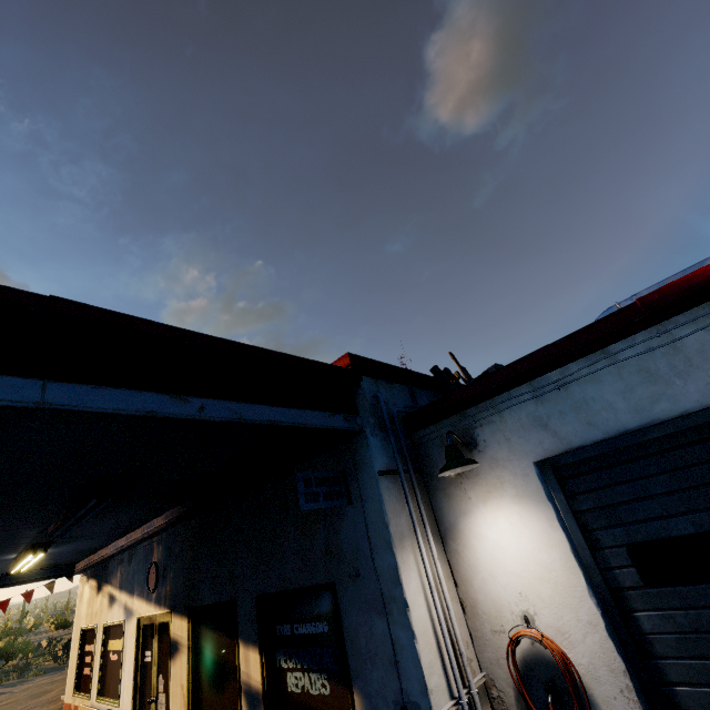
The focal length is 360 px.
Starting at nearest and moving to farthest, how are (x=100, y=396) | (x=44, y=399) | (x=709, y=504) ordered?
(x=44, y=399), (x=100, y=396), (x=709, y=504)

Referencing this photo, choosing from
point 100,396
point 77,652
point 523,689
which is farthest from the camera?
point 77,652

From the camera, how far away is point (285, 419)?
3514mm

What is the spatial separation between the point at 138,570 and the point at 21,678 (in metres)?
26.1

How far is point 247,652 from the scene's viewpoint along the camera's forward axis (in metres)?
5.00

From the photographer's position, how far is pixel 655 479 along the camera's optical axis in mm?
3189

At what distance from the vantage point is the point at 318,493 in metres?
3.98

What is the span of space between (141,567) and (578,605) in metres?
9.03

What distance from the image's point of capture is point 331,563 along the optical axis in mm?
4250

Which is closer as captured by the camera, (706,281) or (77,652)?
(706,281)

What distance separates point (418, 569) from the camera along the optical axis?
3.80m

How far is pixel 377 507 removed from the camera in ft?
12.9

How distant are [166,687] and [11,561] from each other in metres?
5.35

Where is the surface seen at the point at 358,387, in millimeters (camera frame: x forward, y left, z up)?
(4602, -50, -424)

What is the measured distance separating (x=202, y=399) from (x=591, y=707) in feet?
14.0

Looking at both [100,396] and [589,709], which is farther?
[589,709]

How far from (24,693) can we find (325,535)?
25.1 meters

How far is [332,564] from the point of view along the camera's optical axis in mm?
4234

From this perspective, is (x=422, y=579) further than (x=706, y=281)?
Yes

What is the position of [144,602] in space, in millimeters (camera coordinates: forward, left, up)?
(7754, 4592, -5416)

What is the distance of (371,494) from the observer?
4039 mm

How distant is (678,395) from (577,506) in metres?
1.38

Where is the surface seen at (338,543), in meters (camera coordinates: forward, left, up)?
(4.23, 0.19, -2.24)
